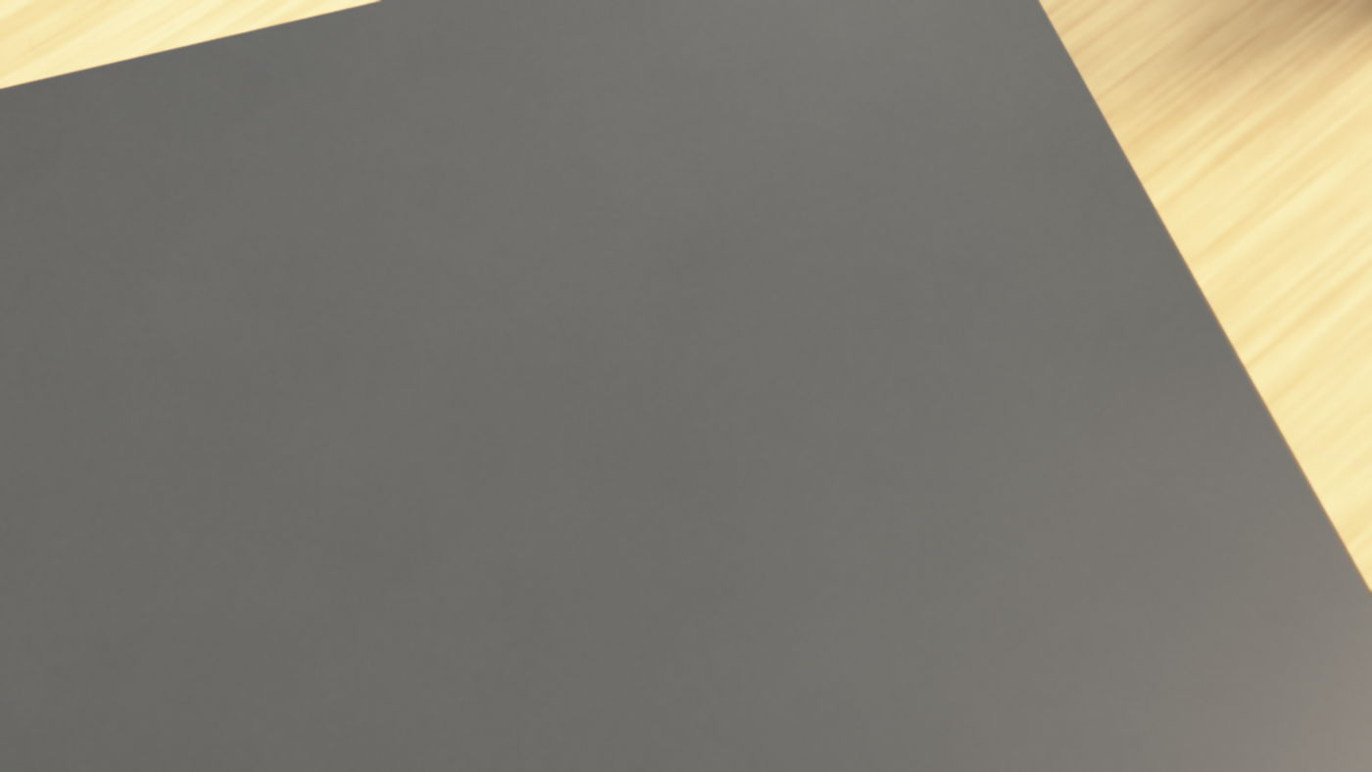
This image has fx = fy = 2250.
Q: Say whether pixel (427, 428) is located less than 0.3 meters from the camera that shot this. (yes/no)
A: Yes.
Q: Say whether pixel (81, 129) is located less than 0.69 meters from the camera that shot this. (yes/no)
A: Yes.
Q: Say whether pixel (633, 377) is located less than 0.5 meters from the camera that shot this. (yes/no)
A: Yes.
